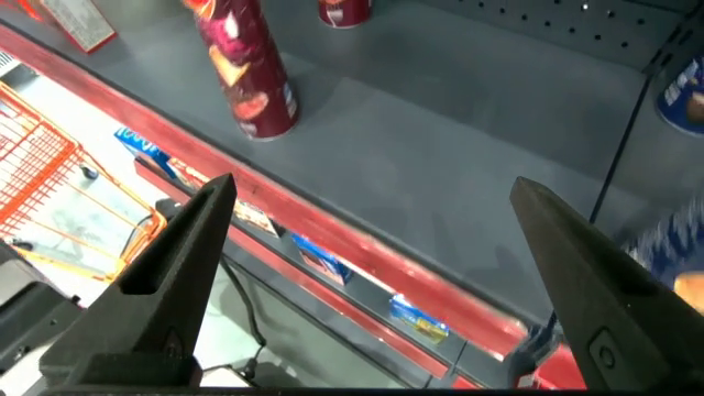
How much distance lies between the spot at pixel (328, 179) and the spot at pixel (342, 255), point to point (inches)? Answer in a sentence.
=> The distance of the spot at pixel (328, 179) from the spot at pixel (342, 255) is about 2.8 in.
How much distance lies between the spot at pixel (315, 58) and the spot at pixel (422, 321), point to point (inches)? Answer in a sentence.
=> The distance of the spot at pixel (315, 58) from the spot at pixel (422, 321) is about 16.0 in.
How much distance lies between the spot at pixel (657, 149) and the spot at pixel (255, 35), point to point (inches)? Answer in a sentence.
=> The distance of the spot at pixel (657, 149) from the spot at pixel (255, 35) is about 13.9 in.
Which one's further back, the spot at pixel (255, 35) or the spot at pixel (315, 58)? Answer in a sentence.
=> Between the spot at pixel (255, 35) and the spot at pixel (315, 58), the one lying at greater depth is the spot at pixel (315, 58).
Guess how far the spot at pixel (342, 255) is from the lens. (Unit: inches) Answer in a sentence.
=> The distance between the camera and the spot at pixel (342, 255) comes out to 12.9 in.
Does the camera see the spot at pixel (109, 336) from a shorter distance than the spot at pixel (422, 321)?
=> Yes
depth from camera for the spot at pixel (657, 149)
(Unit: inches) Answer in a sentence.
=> The z-distance from the camera to the spot at pixel (657, 149) is 12.7 in.
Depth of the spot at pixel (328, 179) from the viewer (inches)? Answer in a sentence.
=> The distance from the camera to the spot at pixel (328, 179) is 13.2 in.
